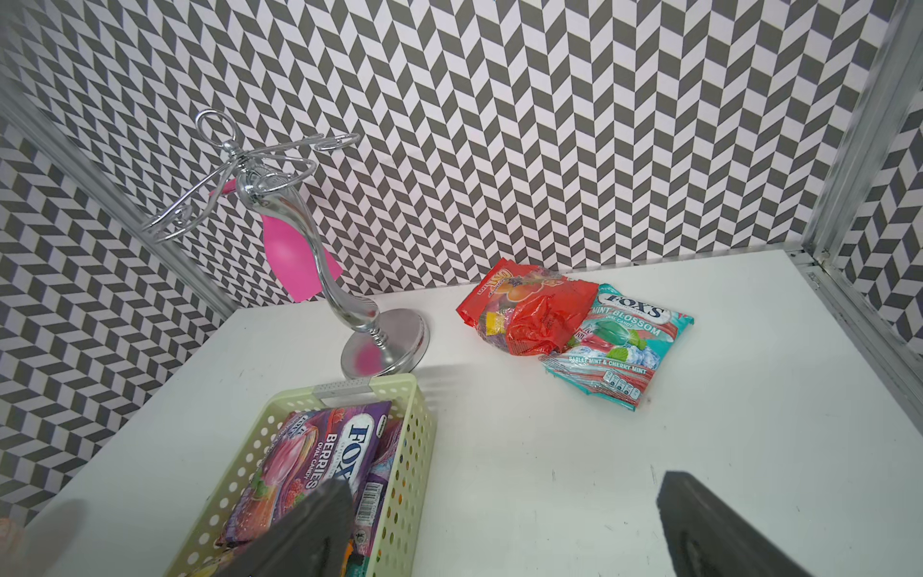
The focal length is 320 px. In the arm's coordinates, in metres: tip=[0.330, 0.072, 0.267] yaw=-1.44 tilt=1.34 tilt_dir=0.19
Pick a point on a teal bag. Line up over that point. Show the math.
Teal bag: pixel (619, 340)
Spot straight below the gripper: below the picture
Error right in the picture: about 0.116 m
Error up in the picture: about 0.240 m
Picture right, in the arm's axes = (cos(yaw), sin(yaw)) = (cos(-1.44), sin(-1.44)) = (0.130, -0.991)
Picture up, in the arm's axes = (-sin(yaw), cos(yaw)) = (0.991, 0.130)
Move = error right * picture right + error up * picture up = 0.116 * (0.130, -0.991) + 0.240 * (0.991, 0.130) = (0.253, -0.084) m
Target = tip + move = (0.330, 0.072) + (0.253, -0.084) = (0.583, -0.012) m
Length of the move = sqrt(0.253^2 + (-0.084)^2) = 0.267 m
Lined up before the move (within 0.02 m)? 0.267 >= 0.02, so no
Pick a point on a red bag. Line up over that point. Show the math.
Red bag: pixel (529, 315)
Spot straight below the gripper: below the picture
Error right in the picture: about 0.012 m
Error up in the picture: about 0.278 m
Picture right, in the arm's axes = (cos(yaw), sin(yaw)) = (cos(-1.44), sin(-1.44)) = (0.130, -0.991)
Picture up, in the arm's axes = (-sin(yaw), cos(yaw)) = (0.991, 0.130)
Move = error right * picture right + error up * picture up = 0.012 * (0.130, -0.991) + 0.278 * (0.991, 0.130) = (0.277, 0.024) m
Target = tip + move = (0.330, 0.072) + (0.277, 0.024) = (0.607, 0.096) m
Length of the move = sqrt(0.277^2 + 0.024^2) = 0.278 m
Lined up before the move (within 0.02 m)? 0.278 >= 0.02, so no
